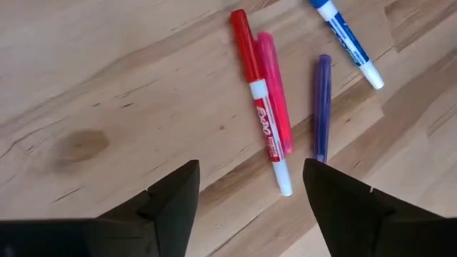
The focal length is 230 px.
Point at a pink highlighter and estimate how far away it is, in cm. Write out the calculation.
Location: (265, 43)
Edge pixels: (263, 32), (291, 152)
Size in the image = sqrt((291 - 263)^2 + (152 - 32)^2) = 123 px
Actual size: about 8.9 cm
Distance from the camera = focal length * actual size / size in the image = 230 * 8.9 / 123 = 16.6 cm
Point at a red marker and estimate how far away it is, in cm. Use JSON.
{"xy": [248, 49], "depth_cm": 15.3}
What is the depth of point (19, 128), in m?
0.12
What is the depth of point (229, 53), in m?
0.16
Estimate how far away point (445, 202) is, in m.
0.27
